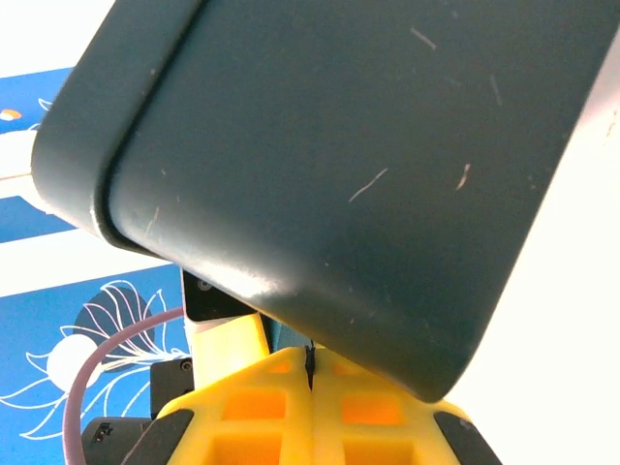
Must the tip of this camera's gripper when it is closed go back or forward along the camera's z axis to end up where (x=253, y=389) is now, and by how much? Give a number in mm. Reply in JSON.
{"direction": "back", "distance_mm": 23}

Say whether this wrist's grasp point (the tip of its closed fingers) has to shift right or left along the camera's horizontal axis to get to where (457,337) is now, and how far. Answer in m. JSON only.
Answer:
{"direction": "right", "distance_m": 0.020}

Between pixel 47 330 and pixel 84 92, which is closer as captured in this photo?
pixel 84 92

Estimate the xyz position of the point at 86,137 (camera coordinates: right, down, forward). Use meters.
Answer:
(-0.036, -0.016, 0.061)

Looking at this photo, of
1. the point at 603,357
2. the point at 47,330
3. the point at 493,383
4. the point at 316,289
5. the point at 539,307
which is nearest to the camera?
the point at 316,289

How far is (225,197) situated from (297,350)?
0.045 meters

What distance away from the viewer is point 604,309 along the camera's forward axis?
14.5 cm

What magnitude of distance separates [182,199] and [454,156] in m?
0.042

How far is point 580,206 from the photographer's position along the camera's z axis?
146mm

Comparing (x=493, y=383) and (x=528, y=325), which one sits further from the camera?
(x=493, y=383)

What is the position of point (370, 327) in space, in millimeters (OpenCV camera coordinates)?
(9, 14, 55)

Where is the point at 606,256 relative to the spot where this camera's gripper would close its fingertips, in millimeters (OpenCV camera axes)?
(109, -25, 45)

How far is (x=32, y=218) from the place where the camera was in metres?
0.784

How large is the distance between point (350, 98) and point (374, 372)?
44mm

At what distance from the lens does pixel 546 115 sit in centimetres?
5.5

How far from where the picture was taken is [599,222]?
140 mm

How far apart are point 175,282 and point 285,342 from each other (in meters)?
0.696

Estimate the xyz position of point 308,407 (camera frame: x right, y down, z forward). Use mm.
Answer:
(0, 30, 65)

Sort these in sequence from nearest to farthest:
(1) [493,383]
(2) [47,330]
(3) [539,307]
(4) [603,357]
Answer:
(4) [603,357]
(3) [539,307]
(1) [493,383]
(2) [47,330]

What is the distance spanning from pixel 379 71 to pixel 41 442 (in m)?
0.903

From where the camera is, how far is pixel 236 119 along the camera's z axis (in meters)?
0.061

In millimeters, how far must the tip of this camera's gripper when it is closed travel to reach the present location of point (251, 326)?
32

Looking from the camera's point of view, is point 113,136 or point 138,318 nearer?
point 113,136

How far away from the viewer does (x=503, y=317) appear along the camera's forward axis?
0.220 m

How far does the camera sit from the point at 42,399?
0.706 m

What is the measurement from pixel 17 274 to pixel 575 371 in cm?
91.9

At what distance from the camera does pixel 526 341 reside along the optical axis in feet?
0.658
